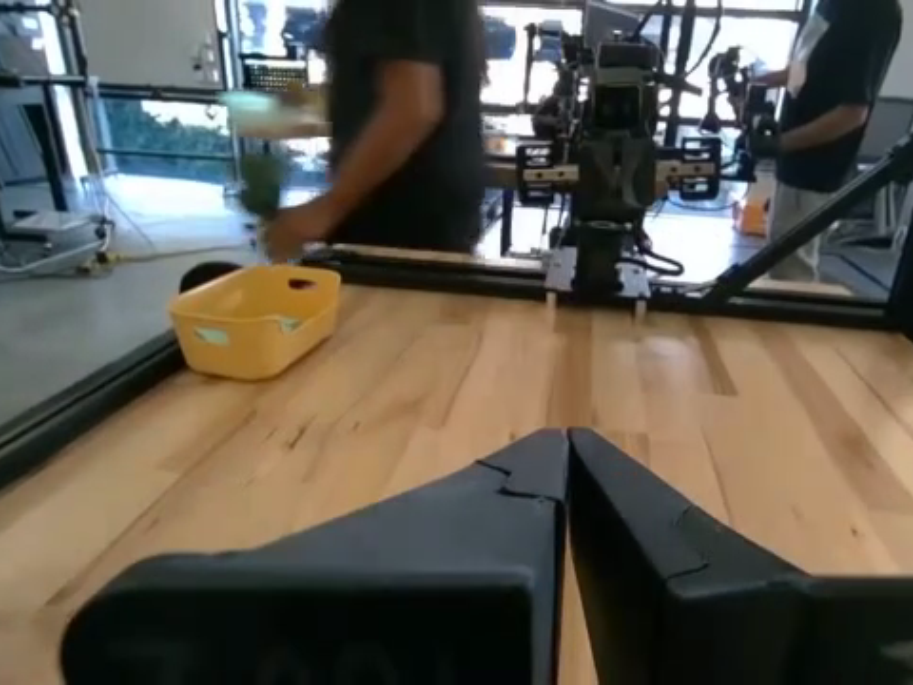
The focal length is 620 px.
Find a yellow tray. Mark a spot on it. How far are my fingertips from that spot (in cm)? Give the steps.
Where the fingertips would meet: pixel (563, 456), depth ≈ 11.0 cm
Yellow tray: pixel (265, 297), depth ≈ 63.2 cm
Ahead = object depth − fingertip depth = 63.2 − 11.0 = 52.2 cm
Right of the fingertips ≈ -25.8 cm
Down from the fingertips ≈ -7.1 cm
Distance = √(ahead² + right² + down²) = √(52.2² + (-25.8)² + (-7.1)²) = 58.7 cm
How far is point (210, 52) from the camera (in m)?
4.180
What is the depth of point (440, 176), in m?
0.963
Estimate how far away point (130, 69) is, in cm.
419.7
